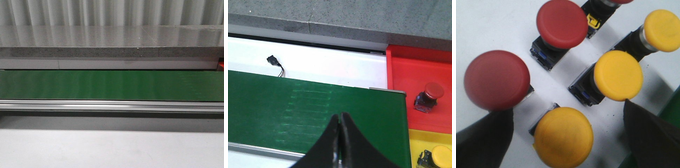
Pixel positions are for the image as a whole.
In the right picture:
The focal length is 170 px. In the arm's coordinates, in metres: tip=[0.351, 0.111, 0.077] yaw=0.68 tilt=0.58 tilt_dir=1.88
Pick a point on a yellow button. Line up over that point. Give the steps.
Yellow button: pixel (562, 136)
Where the gripper would land: (567, 125)
Offset right in the image ≈ -0.004 m
Offset up in the image ≈ -0.005 m
Image right, in the arm's axes = (cos(yaw), sin(yaw)) = (cos(0.68), sin(0.68)) = (0.778, 0.629)
Image up, in the arm's axes = (-sin(yaw), cos(yaw)) = (-0.629, 0.778)
Move = offset right * image right + offset up * image up = -0.004 * (0.778, 0.629) + (-0.005) * (-0.629, 0.778) = (0.000, -0.006) m
Goal = tip + move = (0.351, 0.111) + (0.000, -0.006) = (0.351, 0.105) m
Length of the move = sqrt(0.000^2 + (-0.006)^2) = 0.006 m
Lined up already (within 0.02 m)? 0.006 < 0.02, so yes
